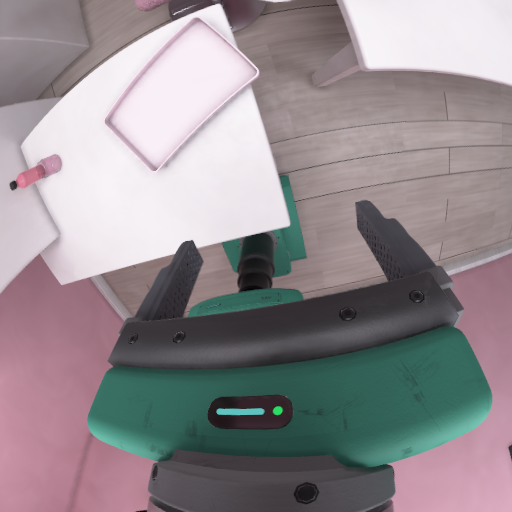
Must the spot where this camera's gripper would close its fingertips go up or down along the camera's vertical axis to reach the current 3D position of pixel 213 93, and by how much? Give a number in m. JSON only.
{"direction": "up", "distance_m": 0.340}

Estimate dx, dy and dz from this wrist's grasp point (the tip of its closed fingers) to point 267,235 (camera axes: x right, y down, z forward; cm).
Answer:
(4.4, -8.5, 97.5)

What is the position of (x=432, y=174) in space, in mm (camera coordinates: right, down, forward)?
(1116, -515, 1104)

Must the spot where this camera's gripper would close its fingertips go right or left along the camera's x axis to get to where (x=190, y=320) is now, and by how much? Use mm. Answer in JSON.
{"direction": "left", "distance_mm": 34}

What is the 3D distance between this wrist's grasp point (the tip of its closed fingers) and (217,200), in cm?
44.6

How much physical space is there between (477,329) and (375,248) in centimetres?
173.0

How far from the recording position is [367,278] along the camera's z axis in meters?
1.590

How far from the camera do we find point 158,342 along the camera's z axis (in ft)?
0.220

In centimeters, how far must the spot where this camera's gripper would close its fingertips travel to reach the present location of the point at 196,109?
44.7

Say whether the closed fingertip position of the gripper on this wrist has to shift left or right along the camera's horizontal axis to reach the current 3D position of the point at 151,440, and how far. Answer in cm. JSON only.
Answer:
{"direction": "left", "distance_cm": 3.7}

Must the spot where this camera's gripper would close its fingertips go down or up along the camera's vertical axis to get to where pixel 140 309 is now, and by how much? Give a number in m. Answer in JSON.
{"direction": "down", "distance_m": 0.042}

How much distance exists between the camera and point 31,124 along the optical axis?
473 millimetres

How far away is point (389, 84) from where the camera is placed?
853mm

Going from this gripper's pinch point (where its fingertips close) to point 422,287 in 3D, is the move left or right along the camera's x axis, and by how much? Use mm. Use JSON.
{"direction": "right", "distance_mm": 35}

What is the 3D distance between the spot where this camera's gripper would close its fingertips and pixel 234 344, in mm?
102

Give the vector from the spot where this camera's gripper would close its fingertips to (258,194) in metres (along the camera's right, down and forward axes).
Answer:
(-0.006, -0.135, 0.400)

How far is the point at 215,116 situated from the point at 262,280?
0.597 meters

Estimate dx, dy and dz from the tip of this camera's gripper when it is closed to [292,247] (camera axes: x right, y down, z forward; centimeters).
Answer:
(19.8, -3.4, 117.2)

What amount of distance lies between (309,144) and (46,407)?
2363 millimetres

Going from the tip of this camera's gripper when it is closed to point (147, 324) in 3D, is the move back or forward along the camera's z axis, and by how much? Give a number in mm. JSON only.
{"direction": "back", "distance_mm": 76}
